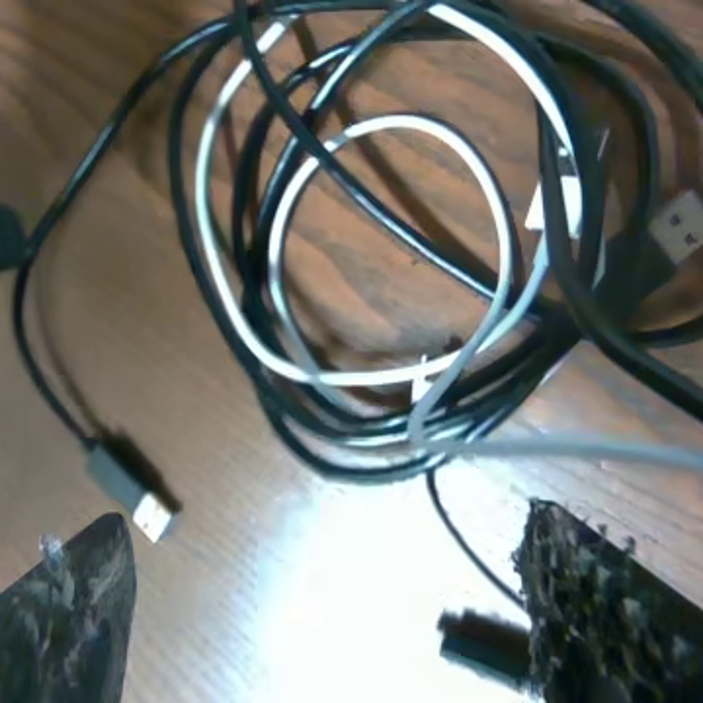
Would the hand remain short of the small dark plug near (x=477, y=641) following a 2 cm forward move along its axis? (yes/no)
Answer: yes
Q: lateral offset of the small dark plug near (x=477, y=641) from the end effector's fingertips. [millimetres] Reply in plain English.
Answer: The horizontal offset in the image from the tool tip to the small dark plug near (x=477, y=641) is 44 mm right.
